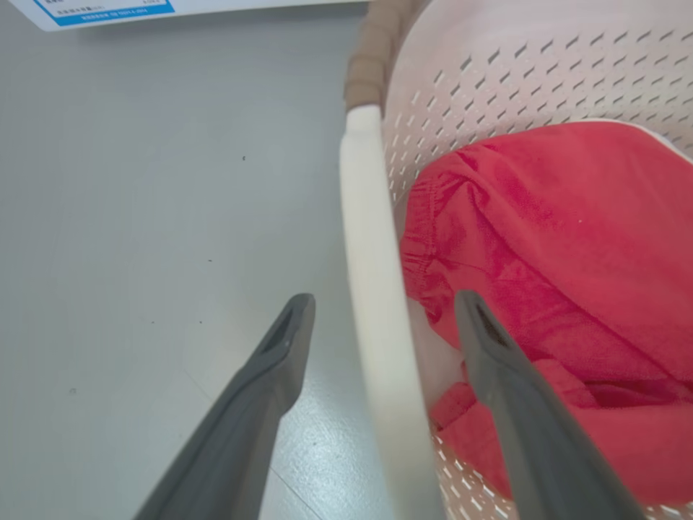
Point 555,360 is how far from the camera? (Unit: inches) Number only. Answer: 6.9
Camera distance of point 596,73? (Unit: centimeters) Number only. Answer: 17.1
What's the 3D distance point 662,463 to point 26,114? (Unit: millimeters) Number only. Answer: 418
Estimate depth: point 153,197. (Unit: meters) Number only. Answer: 0.246
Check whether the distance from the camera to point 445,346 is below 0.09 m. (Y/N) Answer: N
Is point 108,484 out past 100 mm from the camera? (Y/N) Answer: Y
